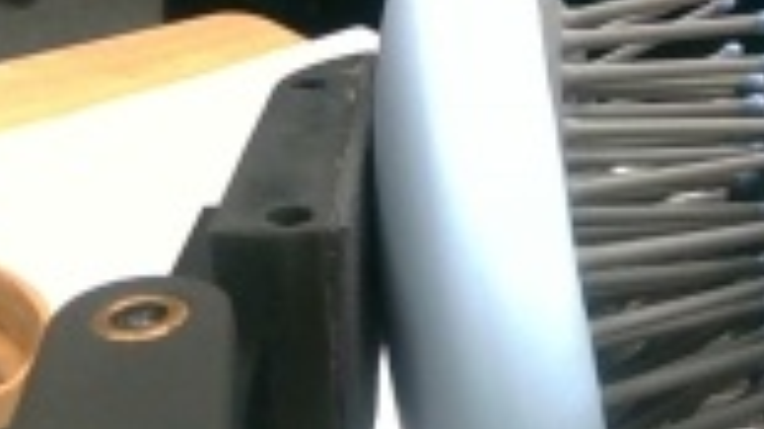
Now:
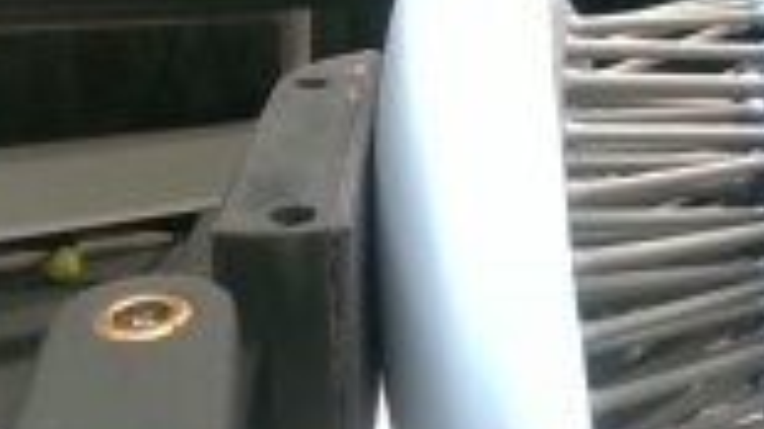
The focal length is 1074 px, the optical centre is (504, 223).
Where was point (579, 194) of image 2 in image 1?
moved
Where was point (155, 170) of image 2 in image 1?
out of view
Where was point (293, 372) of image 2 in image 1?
on the gripper
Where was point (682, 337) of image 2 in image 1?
moved
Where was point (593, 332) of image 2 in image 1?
moved
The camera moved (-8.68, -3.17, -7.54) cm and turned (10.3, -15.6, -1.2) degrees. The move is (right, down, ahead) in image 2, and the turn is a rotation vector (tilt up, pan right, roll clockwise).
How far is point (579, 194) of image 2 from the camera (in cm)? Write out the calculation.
Match in image 1: it moved, so can't triangulate
Depth by eye ≈ 10.2 cm
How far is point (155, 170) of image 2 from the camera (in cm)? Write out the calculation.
Match in image 1: out of view, so can't triangulate
Depth by eye ≈ 181.8 cm
